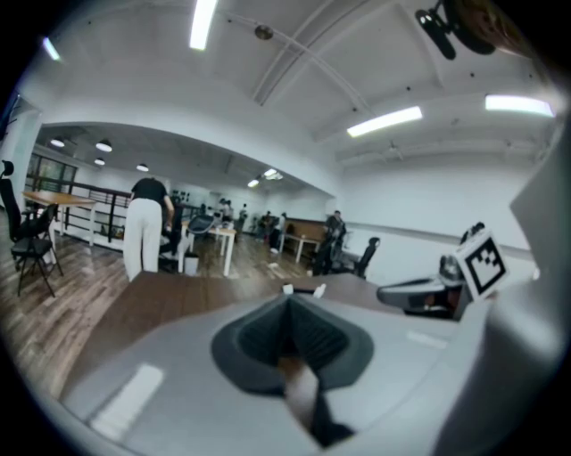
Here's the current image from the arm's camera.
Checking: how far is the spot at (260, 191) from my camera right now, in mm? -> about 5785 mm
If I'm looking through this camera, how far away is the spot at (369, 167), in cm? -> about 307.5 cm
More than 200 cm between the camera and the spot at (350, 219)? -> yes
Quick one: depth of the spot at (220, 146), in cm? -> about 200.9 cm
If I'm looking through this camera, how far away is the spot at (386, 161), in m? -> about 2.691 m
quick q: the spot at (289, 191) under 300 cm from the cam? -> no
